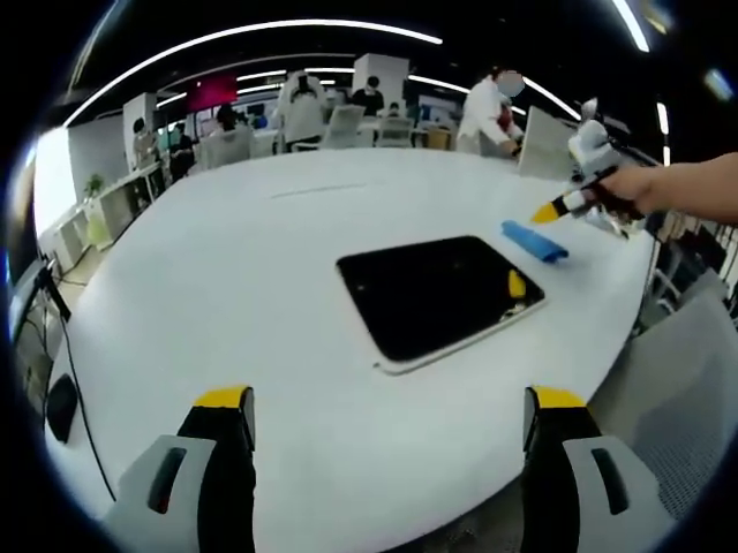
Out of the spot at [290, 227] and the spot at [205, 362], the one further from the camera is the spot at [290, 227].
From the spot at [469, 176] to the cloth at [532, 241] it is 49.4cm.
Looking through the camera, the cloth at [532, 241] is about 35.6cm away.
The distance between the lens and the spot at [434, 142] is 413.7cm.
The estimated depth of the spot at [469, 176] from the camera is 75.1cm.
